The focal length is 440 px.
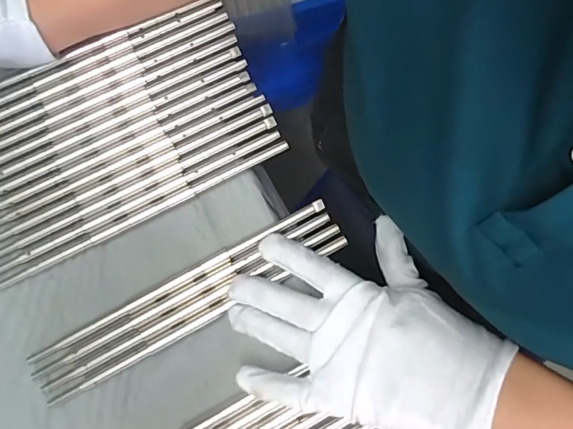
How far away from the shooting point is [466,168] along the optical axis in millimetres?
187

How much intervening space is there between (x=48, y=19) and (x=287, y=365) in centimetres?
26.9

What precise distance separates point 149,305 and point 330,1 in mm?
584

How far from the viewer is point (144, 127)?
0.315 meters

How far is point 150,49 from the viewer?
32.1 cm

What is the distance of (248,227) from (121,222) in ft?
0.279

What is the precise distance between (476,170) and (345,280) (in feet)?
0.379

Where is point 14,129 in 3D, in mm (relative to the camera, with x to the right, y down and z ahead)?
(-189, -60, 317)

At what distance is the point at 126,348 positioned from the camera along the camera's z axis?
297 millimetres

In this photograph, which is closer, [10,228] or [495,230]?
[495,230]

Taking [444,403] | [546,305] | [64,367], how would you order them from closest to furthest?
[546,305] → [444,403] → [64,367]

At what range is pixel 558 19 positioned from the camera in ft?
0.461

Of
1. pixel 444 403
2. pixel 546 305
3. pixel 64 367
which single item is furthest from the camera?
pixel 64 367

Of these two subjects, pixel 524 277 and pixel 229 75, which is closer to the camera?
pixel 524 277

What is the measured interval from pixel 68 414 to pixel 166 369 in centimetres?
6.6

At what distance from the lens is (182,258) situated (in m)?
0.310

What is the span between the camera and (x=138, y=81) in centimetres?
31.9

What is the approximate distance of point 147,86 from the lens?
318 millimetres

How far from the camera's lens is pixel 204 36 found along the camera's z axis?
0.322 meters

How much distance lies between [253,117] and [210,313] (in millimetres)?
137

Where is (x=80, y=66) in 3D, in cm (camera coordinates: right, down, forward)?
(-14.6, -10.6, 31.9)

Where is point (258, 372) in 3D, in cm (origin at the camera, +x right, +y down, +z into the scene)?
(-1.6, 9.6, 27.9)
